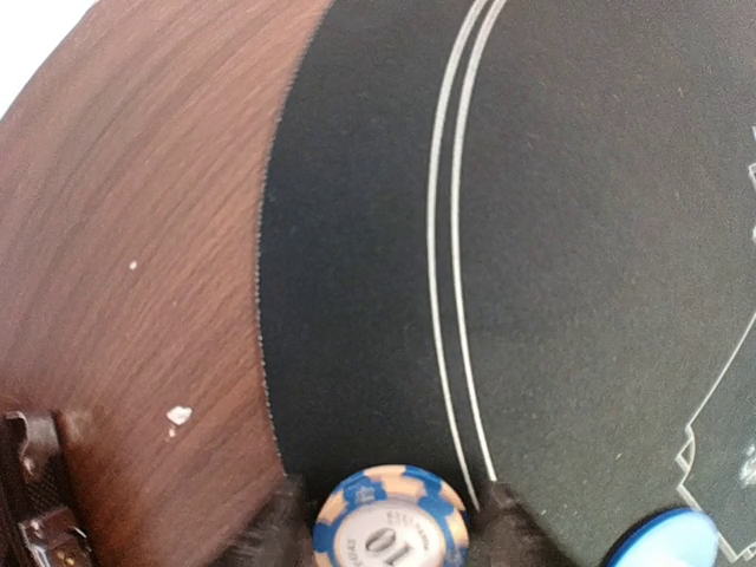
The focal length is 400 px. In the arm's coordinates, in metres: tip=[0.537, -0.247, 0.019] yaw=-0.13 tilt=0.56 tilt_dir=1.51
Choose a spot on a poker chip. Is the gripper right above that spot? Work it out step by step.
Poker chip: pixel (392, 514)
Spot straight below the gripper: (393, 501)
Offset right in the picture ≈ 0.001 m
Offset up in the picture ≈ 0.002 m
Picture right, in the arm's axes = (cos(yaw), sin(yaw)) = (cos(-0.13), sin(-0.13)) = (0.992, -0.130)
Picture up, in the arm's axes = (-sin(yaw), cos(yaw)) = (0.130, 0.992)
Move = offset right × picture right + offset up × picture up = 0.001 × (0.992, -0.130) + 0.002 × (0.130, 0.992) = (0.001, 0.002) m
Goal = tip + move = (0.537, -0.247) + (0.001, 0.002) = (0.538, -0.245) m
Distance to move = √(0.001² + 0.002²) = 0.002 m
Lined up (within 0.02 m)? 0.002 < 0.02, so yes
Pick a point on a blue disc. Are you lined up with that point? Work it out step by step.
Blue disc: pixel (680, 538)
Spot straight below the gripper: (393, 501)
Offset right in the picture ≈ 0.094 m
Offset up in the picture ≈ -0.024 m
Picture right, in the arm's axes = (cos(yaw), sin(yaw)) = (cos(-0.13), sin(-0.13)) = (0.992, -0.130)
Picture up, in the arm's axes = (-sin(yaw), cos(yaw)) = (0.130, 0.992)
Move = offset right × picture right + offset up × picture up = 0.094 × (0.992, -0.130) + (-0.024) × (0.130, 0.992) = (0.090, -0.036) m
Goal = tip + move = (0.537, -0.247) + (0.090, -0.036) = (0.627, -0.283) m
Distance to move = √(0.090² + (-0.036)²) = 0.097 m
Lined up (within 0.02 m)? 0.097 ≥ 0.02, so no
